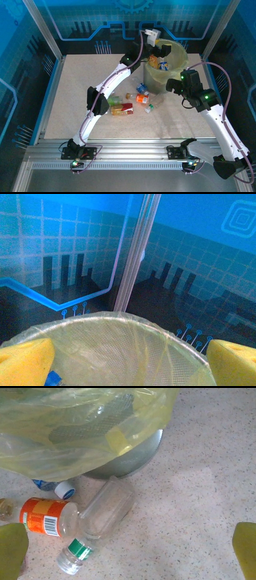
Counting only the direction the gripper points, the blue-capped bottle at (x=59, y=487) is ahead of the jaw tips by 23.0 centimetres.
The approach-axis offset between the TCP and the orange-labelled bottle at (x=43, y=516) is 18.3 centimetres.
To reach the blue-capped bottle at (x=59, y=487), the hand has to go left.
